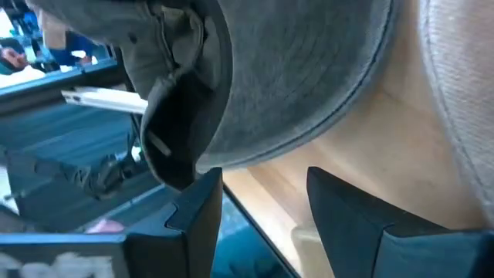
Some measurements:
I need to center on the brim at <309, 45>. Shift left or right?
Right.
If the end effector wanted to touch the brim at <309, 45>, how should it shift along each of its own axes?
0.014 m right, 0.056 m up, 0.007 m forward.
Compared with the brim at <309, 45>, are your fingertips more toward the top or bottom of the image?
Bottom.
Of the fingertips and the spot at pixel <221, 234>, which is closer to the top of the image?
The fingertips.
